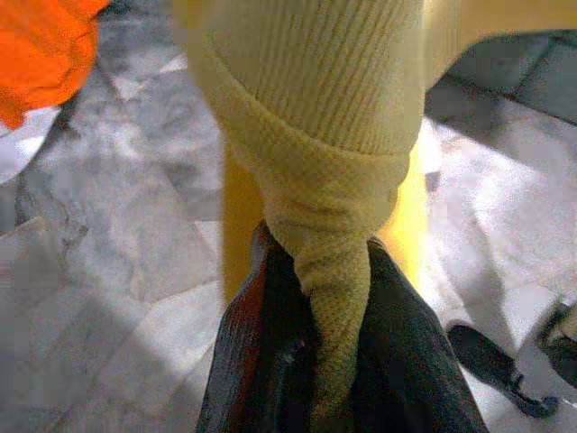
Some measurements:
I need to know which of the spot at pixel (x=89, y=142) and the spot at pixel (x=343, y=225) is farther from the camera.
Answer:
spot at pixel (x=89, y=142)
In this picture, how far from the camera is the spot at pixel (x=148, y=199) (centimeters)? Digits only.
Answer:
83.0
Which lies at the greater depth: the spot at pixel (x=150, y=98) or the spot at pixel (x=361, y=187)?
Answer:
spot at pixel (x=150, y=98)
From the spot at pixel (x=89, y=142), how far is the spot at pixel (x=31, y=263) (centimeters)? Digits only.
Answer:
31.4
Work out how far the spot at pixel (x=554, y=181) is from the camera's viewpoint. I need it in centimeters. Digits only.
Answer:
75.9
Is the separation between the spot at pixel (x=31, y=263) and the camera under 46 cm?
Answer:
Nope.
